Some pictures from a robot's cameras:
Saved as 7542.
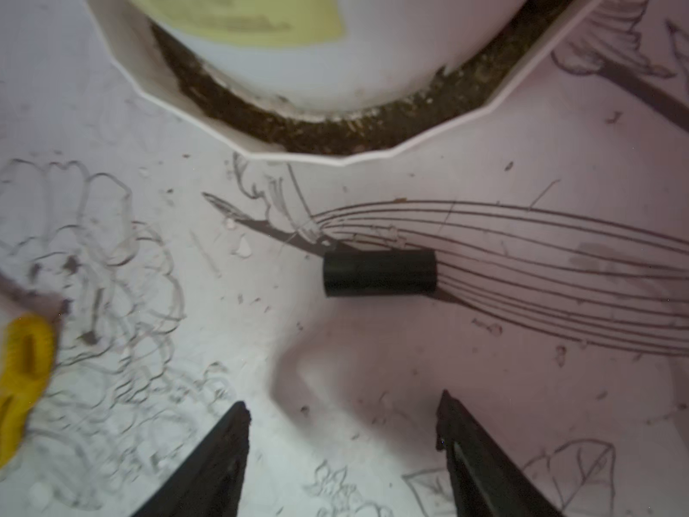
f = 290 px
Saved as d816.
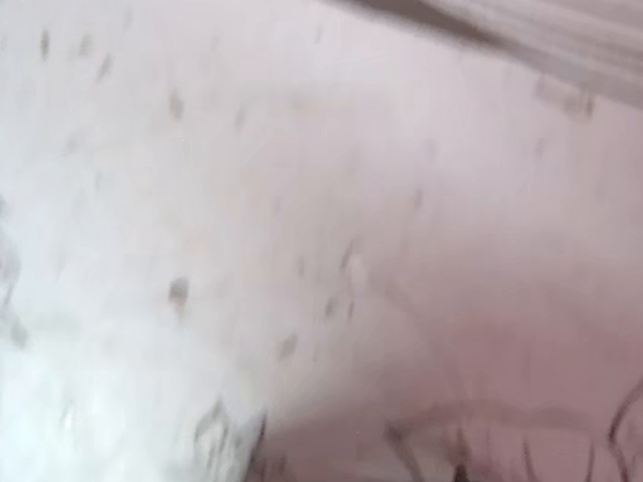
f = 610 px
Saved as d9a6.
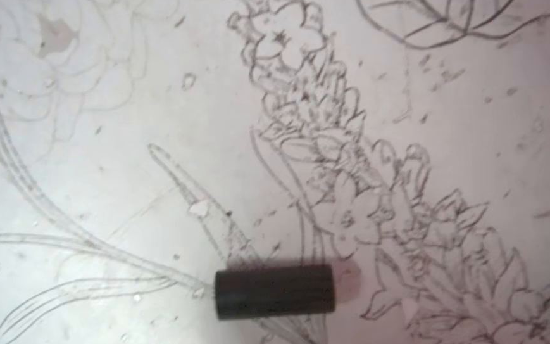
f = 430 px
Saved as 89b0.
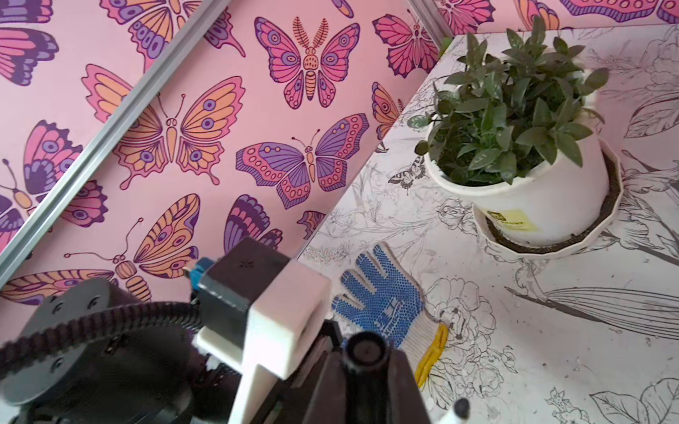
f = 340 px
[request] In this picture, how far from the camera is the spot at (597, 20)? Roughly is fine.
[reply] 46 centimetres.
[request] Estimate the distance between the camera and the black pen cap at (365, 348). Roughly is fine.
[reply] 9 centimetres.
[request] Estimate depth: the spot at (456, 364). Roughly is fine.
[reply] 39 centimetres.
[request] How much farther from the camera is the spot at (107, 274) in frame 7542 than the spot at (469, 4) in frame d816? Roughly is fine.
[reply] 2 centimetres.
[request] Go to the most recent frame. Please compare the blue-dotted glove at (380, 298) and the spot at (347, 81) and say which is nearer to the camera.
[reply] The blue-dotted glove at (380, 298).
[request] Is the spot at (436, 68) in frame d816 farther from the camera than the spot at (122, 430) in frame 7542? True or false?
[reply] False.
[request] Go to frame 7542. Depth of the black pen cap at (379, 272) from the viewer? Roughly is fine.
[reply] 9 centimetres.
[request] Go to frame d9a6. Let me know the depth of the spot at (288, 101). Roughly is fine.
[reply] 13 centimetres.
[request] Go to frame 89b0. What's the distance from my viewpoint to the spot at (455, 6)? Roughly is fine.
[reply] 66 centimetres.
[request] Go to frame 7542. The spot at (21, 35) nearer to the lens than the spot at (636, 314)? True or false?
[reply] False.
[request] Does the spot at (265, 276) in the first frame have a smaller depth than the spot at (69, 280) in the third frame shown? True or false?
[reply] True.
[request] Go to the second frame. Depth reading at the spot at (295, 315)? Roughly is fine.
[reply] 10 centimetres.
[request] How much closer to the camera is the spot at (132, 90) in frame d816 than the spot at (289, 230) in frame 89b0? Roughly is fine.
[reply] 68 centimetres.
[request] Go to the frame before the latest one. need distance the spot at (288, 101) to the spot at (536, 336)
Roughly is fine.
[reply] 10 centimetres.
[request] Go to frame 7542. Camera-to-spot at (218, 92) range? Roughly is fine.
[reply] 10 centimetres.
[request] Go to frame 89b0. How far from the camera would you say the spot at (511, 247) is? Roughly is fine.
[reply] 39 centimetres.
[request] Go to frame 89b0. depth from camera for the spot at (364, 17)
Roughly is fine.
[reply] 67 centimetres.
